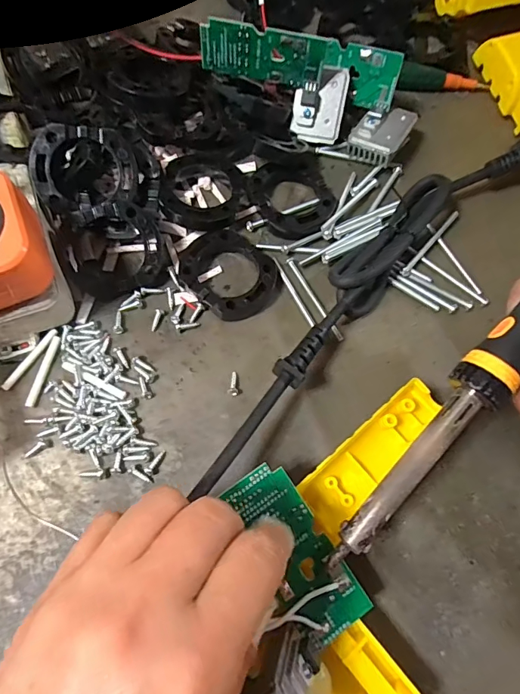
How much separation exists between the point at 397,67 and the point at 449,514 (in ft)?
0.89

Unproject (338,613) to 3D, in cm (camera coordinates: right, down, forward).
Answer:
(3.4, 11.7, 18.4)

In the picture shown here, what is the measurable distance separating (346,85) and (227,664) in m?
0.31

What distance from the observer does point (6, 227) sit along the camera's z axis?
0.646ft

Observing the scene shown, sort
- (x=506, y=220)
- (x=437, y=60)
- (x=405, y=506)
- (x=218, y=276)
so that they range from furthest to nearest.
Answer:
(x=437, y=60) > (x=506, y=220) > (x=218, y=276) > (x=405, y=506)

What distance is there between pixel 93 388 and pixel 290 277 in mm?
135

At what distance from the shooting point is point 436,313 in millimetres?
263

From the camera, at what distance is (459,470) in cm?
23.1

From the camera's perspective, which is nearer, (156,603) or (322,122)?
(156,603)

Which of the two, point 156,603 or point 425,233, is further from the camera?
point 425,233

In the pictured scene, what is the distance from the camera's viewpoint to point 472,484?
229 mm

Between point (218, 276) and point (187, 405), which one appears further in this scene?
point (218, 276)

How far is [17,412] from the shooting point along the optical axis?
0.23m

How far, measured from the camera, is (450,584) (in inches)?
8.40

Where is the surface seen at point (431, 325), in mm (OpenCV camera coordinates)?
(107, -13, 262)

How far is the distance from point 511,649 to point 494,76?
0.37 m

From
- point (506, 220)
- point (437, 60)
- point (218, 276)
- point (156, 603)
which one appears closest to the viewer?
point (156, 603)

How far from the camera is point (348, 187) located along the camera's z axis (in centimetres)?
29.0

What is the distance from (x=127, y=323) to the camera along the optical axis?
0.829 feet

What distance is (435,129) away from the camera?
0.32m

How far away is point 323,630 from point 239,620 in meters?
0.08

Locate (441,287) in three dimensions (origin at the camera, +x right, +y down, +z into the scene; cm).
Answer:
(11.5, -3.8, 26.7)
